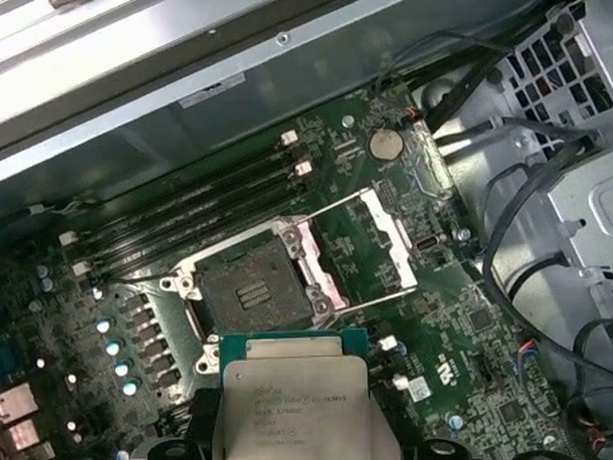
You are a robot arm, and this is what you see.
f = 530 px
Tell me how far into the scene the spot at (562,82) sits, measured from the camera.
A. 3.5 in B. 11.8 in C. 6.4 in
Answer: B.
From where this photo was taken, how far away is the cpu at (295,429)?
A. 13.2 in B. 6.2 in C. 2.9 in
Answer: B.
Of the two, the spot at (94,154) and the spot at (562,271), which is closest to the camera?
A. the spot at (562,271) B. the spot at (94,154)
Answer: B.
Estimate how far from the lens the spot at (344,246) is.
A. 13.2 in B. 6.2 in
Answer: A.
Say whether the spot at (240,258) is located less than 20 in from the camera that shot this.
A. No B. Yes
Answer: B.
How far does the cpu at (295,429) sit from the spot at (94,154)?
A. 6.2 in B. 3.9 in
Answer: A.
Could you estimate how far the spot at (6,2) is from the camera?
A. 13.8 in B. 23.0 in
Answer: A.
